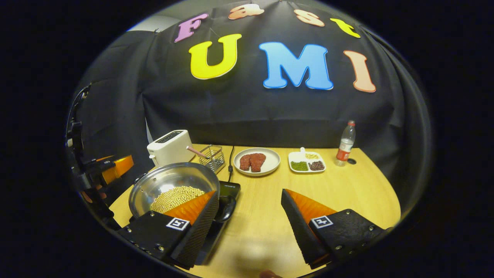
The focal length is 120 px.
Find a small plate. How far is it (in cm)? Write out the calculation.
Pixel: (271, 162)
Edges: (233, 161), (279, 161)
Size in pixels = 279 - 233 = 46 px
Physical size ≈ 21.4 cm
Distance = focal length × physical size / size in pixels = 120 × 21.4 / 46 = 55.8 cm
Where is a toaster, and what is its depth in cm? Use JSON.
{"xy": [167, 150], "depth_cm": 42.4}
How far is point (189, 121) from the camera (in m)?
0.731
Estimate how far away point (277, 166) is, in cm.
49.3
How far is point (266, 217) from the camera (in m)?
0.298
